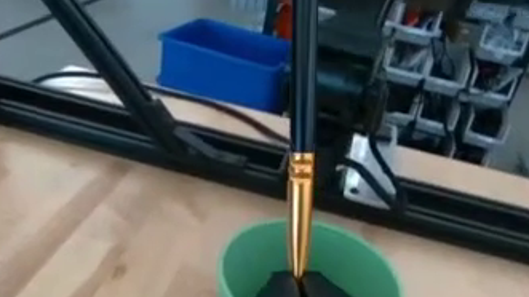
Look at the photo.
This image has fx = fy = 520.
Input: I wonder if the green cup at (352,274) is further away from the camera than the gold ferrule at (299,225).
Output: yes
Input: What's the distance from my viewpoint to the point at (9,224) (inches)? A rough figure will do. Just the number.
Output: 16
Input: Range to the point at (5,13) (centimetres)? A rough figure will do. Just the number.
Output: 302
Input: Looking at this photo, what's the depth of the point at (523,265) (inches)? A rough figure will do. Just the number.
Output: 19
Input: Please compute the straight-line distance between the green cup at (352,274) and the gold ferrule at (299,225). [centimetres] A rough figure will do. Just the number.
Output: 16
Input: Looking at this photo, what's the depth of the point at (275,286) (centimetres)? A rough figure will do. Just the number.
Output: 9
